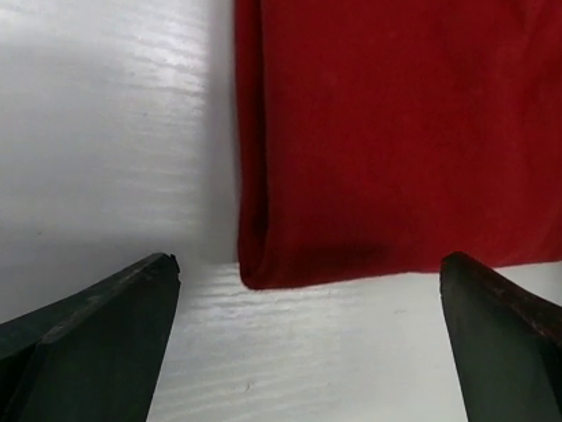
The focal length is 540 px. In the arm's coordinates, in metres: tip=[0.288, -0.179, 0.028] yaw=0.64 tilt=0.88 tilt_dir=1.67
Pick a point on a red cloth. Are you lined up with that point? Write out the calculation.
Red cloth: at (453, 36)
Going straight down, the gripper lands at: (283, 253)
Offset right in the image ≈ 0.063 m
Offset up in the image ≈ 0.066 m
Image right, in the arm's axes = (cos(yaw), sin(yaw)) = (cos(0.64), sin(0.64)) = (0.802, 0.597)
Image up, in the arm's axes = (-sin(yaw), cos(yaw)) = (-0.597, 0.802)
Move = offset right × image right + offset up × image up = 0.063 × (0.802, 0.597) + 0.066 × (-0.597, 0.802) = (0.011, 0.091) m
Goal = tip + move = (0.288, -0.179) + (0.011, 0.091) = (0.299, -0.088) m
Length of the move = √(0.011² + 0.091²) = 0.092 m
Lined up (within 0.02 m)? 0.092 ≥ 0.02, so no
